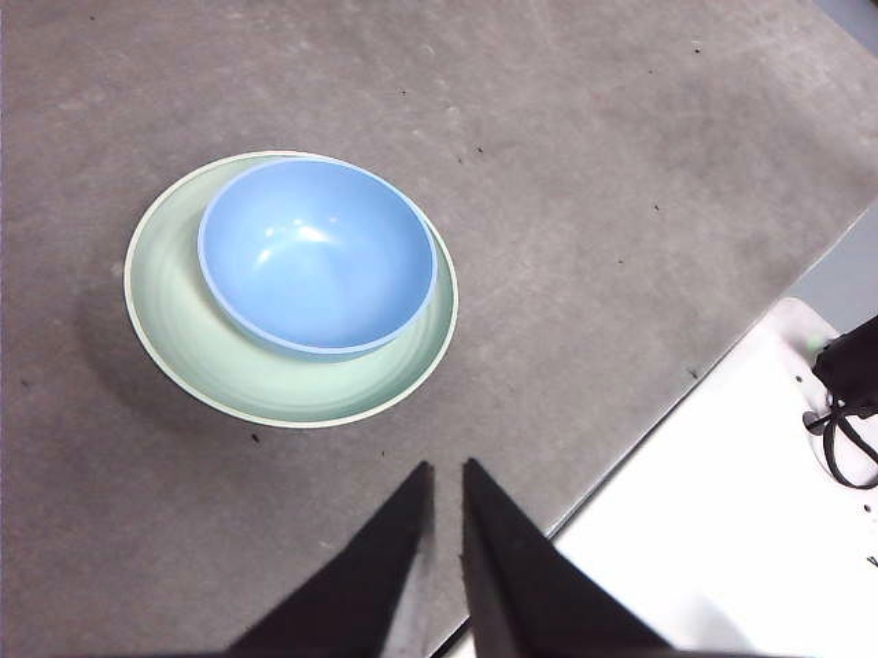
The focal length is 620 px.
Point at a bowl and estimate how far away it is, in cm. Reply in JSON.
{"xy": [317, 252], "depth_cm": 42.1}
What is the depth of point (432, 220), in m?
0.471
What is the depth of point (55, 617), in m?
0.294
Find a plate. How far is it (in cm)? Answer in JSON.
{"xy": [207, 357], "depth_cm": 36.6}
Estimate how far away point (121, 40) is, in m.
0.465
